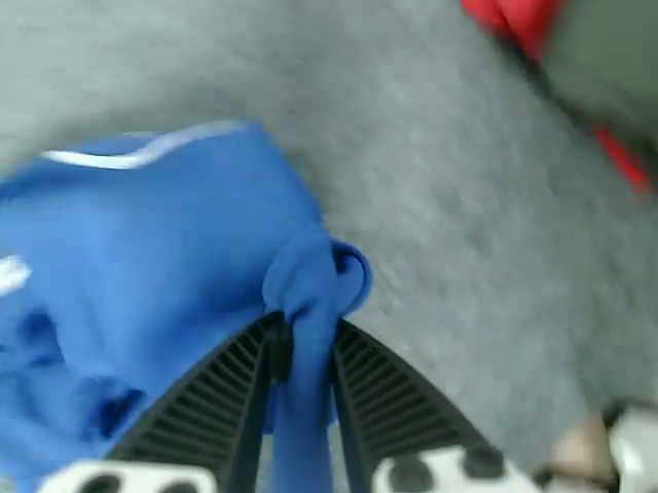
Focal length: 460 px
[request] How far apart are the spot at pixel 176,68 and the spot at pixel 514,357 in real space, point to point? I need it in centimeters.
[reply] 23.9 centimeters
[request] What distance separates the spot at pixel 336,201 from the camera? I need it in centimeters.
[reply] 25.0 centimeters
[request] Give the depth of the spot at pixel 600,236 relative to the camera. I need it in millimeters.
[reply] 251 millimeters
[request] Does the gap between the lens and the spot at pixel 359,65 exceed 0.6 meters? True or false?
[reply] false
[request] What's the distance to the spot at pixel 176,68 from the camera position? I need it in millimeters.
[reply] 247 millimeters
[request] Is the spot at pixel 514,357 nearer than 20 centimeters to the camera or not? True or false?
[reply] false
